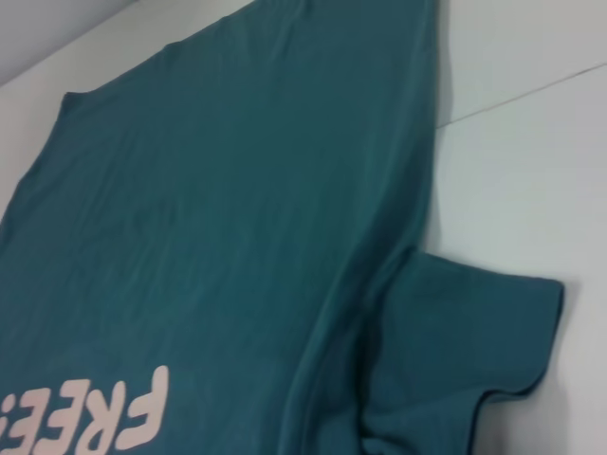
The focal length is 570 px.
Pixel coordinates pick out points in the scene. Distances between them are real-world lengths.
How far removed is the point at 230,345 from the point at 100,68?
0.64 m

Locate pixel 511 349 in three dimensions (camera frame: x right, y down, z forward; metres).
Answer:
(0.088, 0.052, 0.252)

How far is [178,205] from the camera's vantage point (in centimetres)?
48.8

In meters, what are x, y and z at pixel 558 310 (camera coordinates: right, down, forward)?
(0.110, 0.036, 0.256)

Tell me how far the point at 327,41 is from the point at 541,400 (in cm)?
38.0

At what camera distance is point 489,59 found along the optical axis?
0.39 m

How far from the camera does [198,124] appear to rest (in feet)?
1.85

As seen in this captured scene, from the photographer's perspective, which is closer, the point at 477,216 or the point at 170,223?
the point at 477,216

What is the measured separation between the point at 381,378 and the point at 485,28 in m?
0.27

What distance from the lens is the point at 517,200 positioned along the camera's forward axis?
30.3 cm

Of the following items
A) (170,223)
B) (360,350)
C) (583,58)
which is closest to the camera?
(360,350)

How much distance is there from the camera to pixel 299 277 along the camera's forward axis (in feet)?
1.16

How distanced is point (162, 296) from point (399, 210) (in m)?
0.19

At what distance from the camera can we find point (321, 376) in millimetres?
289

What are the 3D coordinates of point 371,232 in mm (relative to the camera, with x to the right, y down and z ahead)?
(36, 2, 330)

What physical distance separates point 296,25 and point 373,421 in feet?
1.40

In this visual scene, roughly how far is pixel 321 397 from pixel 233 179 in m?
0.23

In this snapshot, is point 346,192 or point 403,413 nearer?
point 403,413

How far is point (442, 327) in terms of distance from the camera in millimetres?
276

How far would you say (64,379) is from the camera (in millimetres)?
418

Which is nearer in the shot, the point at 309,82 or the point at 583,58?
the point at 583,58

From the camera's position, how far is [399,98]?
1.355 feet

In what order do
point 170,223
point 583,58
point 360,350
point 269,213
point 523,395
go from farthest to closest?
1. point 170,223
2. point 269,213
3. point 583,58
4. point 360,350
5. point 523,395
